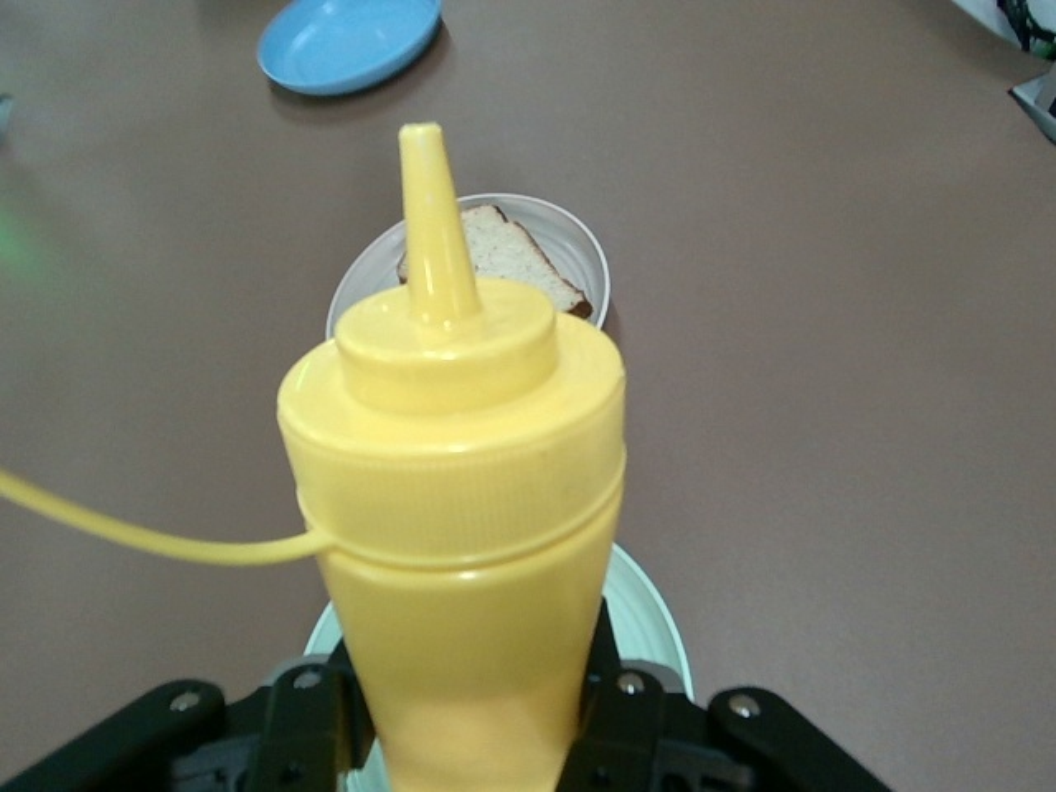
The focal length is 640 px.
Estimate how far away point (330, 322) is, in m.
0.46
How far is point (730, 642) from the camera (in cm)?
31.8
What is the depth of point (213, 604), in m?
0.39
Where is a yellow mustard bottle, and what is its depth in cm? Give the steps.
Position in the image: (452, 428)
Endpoints: (289, 457), (624, 457)
Size in the image = 624 - 289 = 335 px
Real size: about 5.3 cm
Depth = focal length * real size / size in the image = 640 * 5.3 / 335 = 10.1 cm
